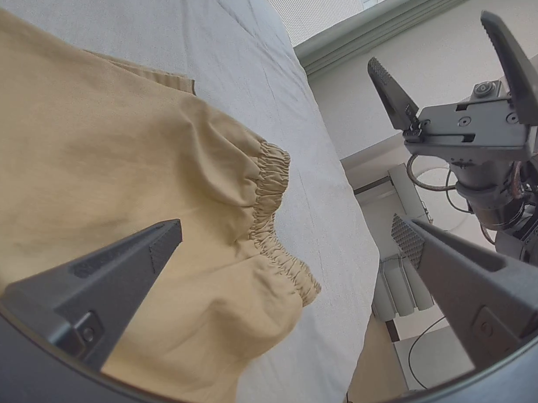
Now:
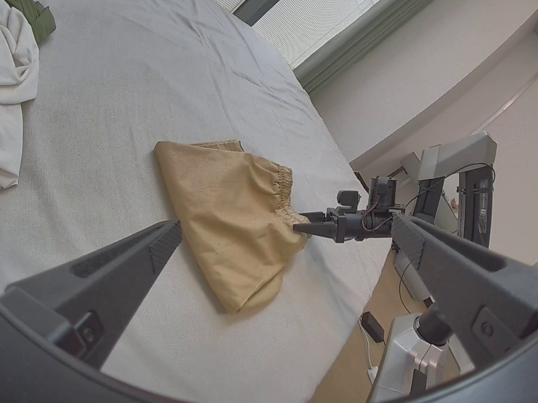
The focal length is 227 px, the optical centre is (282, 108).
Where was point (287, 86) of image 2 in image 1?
[285, 54]
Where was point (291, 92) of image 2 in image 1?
[288, 61]
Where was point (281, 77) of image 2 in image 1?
[280, 42]
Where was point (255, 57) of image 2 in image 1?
[253, 7]
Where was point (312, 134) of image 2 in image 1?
[308, 116]
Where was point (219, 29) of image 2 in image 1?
out of view
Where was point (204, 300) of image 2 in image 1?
out of view
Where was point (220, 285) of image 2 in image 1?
out of view
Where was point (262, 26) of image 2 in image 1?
out of view
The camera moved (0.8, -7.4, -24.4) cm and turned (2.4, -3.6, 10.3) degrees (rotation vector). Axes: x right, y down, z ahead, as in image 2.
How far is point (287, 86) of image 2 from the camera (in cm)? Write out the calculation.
Same point in image 1: (285, 54)
Lens distortion: small
Without the rotation = (285, 54) rotated by (-2.4, 3.6, -10.3) degrees = (290, 63)
Shift in y = 63 - 86 = -23 px
Pixels from centre = 63 - 108 = -45 px
Depth = (focal length * move down - pixels from centre * move ahead) / shift = (227 * (-7.4) - (-45) * (-24.4)) / (-23) = (-1679.8 - 1098) / (-23) = -2777.8 / (-23) = 120.8 cm
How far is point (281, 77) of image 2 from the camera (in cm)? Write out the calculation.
Same point in image 1: (280, 42)
Lens distortion: small
Without the rotation = (280, 42) rotated by (-2.4, 3.6, -10.3) degrees = (283, 52)
Shift in y = 52 - 77 = -25 px
Pixels from centre = 52 - 108 = -56 px
Depth = (focal length * move down - pixels from centre * move ahead) / shift = (227 * (-7.4) - (-56) * (-24.4)) / (-25) = (-1679.8 - 1366.4) / (-25) = -3046.2 / (-25) = 121.8 cm
